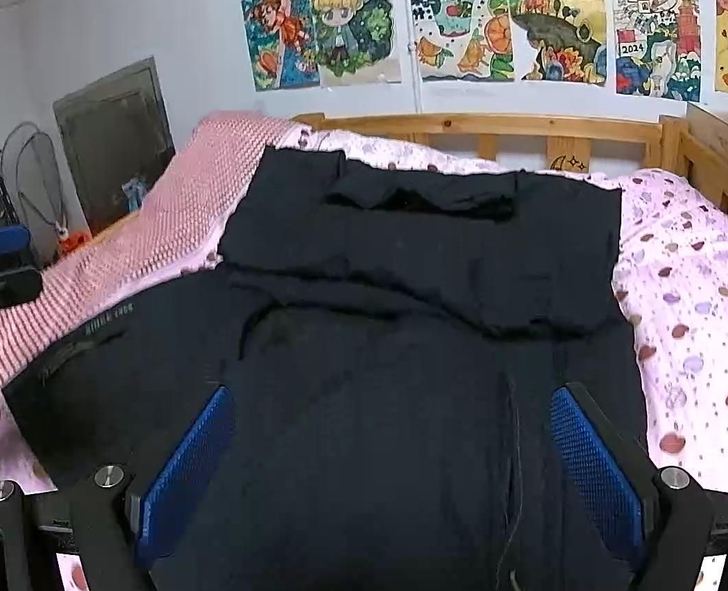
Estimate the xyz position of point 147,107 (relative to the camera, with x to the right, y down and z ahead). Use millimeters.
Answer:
(-906, -752, 1476)

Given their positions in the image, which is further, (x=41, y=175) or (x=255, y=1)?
(x=41, y=175)

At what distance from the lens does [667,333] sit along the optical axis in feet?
1.00

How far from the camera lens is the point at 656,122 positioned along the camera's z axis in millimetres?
875

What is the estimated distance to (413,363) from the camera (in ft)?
1.02

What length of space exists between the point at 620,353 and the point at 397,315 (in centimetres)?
19.8

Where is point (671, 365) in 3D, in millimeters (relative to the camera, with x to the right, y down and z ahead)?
(244, 60, 275)

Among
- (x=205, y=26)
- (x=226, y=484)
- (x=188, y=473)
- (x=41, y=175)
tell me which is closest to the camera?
(x=188, y=473)

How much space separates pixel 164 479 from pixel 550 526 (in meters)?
0.20

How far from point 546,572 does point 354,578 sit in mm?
94

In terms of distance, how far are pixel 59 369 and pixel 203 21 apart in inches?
53.98

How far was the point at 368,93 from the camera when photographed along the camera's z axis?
45.15 inches

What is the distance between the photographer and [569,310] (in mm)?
344

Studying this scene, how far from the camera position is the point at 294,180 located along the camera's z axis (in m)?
0.58

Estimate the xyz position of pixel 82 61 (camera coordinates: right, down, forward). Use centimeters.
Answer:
(-134.9, -105.9, 146.4)

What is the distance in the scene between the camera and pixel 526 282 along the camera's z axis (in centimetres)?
37.7

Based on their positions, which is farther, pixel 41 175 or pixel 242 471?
pixel 41 175

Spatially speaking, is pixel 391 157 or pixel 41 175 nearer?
pixel 391 157

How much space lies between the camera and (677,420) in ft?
0.76

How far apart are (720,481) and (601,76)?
41.54 inches

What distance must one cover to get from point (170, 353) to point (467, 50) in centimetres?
105.4

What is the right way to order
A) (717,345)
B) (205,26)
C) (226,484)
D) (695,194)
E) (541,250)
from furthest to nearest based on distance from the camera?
(205,26)
(695,194)
(541,250)
(717,345)
(226,484)

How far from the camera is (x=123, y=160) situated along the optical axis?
170.4 centimetres
